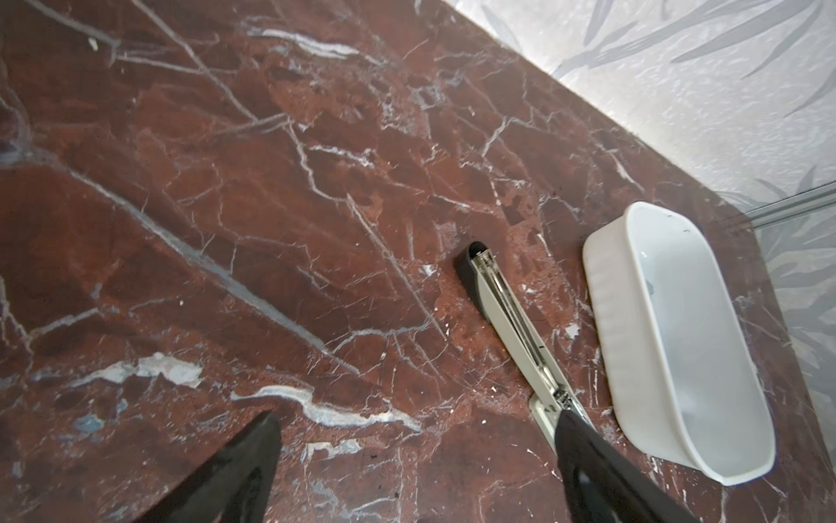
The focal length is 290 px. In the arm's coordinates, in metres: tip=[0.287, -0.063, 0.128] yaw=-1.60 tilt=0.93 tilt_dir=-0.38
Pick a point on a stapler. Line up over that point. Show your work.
Stapler: at (511, 317)
Where the gripper would land: (338, 408)
Offset right in the image ≈ 0.133 m
Offset up in the image ≈ 0.062 m
Image right, in the arm's axes = (cos(yaw), sin(yaw)) = (cos(-1.60), sin(-1.60)) = (-0.029, -1.000)
Image up, in the arm's axes = (-sin(yaw), cos(yaw)) = (1.000, -0.029)
Move = offset right · image right + offset up · image up = 0.133 · (-0.029, -1.000) + 0.062 · (1.000, -0.029) = (0.058, -0.135) m
Goal = tip + move = (0.287, -0.063) + (0.058, -0.135) = (0.345, -0.198) m
Distance to move = √(0.058² + (-0.135)²) = 0.147 m
Lined up already (within 0.02 m)? 0.147 ≥ 0.02, so no
